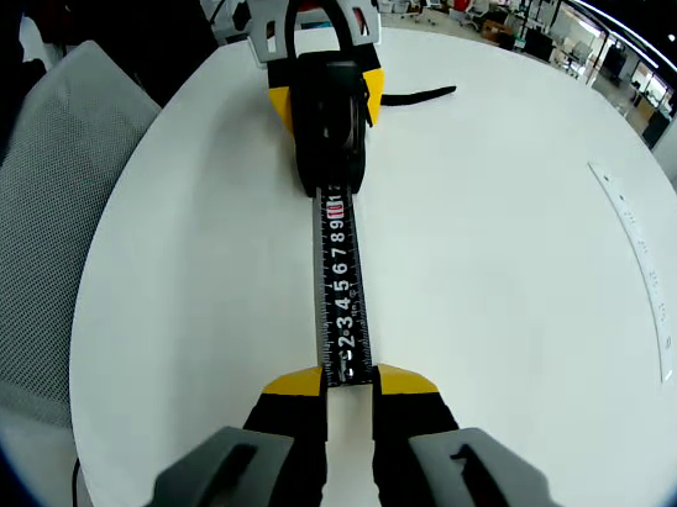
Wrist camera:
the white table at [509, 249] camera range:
155 mm
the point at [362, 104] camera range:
136 mm
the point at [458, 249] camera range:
157 mm
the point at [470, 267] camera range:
151 mm
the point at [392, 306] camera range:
142 mm
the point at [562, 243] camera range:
156 mm
